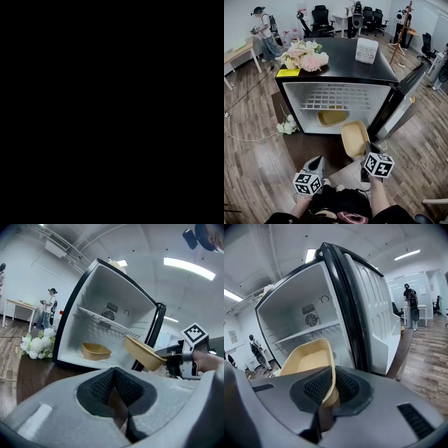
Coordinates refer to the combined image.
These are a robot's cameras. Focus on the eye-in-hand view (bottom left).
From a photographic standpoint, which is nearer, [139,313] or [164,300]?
[139,313]

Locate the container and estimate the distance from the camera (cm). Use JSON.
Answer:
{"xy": [145, 354], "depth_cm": 18.2}

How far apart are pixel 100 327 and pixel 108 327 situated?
0.062 metres

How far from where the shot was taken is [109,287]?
0.326 m

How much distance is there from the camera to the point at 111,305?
451 mm

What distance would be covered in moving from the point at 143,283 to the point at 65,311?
12.938 feet

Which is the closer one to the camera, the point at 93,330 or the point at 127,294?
the point at 127,294

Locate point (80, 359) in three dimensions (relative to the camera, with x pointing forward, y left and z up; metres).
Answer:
(0.280, 0.143, -0.107)

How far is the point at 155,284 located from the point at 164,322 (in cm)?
281.6

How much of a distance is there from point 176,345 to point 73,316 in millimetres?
379

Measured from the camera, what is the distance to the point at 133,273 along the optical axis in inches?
91.71

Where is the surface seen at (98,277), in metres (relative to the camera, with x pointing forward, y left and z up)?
(0.245, 0.065, 0.271)

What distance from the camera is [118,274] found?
0.220 m

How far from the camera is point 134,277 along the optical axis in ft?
8.227

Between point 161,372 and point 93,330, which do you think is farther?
point 161,372

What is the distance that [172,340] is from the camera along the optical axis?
3685mm

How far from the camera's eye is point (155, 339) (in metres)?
0.320

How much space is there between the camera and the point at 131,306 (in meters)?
0.455
